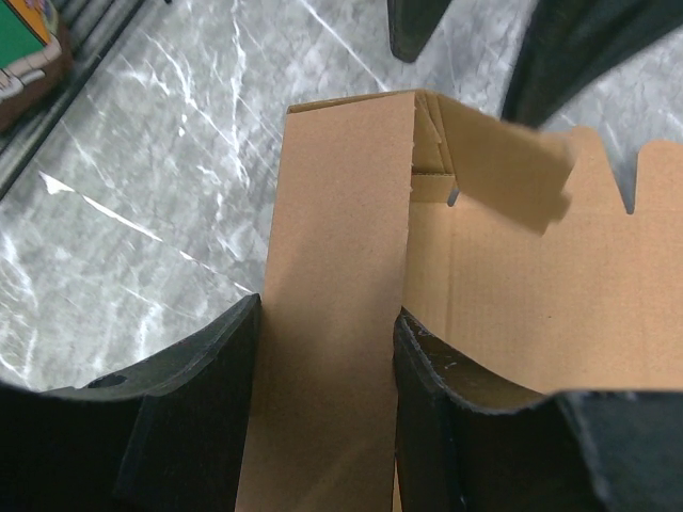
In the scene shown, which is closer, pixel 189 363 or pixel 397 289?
pixel 189 363

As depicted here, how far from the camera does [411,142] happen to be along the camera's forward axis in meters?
0.130

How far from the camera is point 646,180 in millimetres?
222

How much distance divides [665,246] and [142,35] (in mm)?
356

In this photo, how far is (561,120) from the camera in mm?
268

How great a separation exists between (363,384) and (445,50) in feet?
0.819

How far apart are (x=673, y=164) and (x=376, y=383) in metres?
0.216

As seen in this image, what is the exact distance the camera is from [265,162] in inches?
10.64

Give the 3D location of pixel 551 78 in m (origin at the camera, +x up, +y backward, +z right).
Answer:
(0.052, -0.119, 0.061)

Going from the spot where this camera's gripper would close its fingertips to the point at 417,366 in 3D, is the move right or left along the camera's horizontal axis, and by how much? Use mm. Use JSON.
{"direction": "right", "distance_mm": 22}

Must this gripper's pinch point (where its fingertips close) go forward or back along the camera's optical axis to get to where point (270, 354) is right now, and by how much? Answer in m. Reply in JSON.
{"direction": "back", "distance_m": 0.018}

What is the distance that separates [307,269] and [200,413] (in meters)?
0.060

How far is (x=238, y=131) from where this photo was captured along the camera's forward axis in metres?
0.276

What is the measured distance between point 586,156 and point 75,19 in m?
0.352

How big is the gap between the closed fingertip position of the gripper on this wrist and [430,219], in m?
0.101

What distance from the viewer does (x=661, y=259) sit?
0.216m

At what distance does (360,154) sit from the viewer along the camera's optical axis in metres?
0.135

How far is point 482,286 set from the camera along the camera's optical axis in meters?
0.220

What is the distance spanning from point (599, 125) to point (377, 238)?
223 millimetres

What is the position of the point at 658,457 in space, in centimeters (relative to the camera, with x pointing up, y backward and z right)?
(-1.5, -3.0, 2.3)

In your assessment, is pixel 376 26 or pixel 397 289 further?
pixel 376 26

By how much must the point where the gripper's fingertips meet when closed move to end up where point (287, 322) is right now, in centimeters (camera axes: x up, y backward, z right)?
(-0.2, 1.8, -1.1)

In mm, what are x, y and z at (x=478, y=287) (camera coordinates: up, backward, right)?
(-15, -220, 73)

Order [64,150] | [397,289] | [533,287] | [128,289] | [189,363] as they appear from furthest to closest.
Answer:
[64,150] > [128,289] > [533,287] > [397,289] > [189,363]

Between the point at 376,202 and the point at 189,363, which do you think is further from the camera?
the point at 376,202

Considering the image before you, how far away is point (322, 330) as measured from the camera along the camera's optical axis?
0.416 feet

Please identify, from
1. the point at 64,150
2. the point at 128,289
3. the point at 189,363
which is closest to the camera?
the point at 189,363
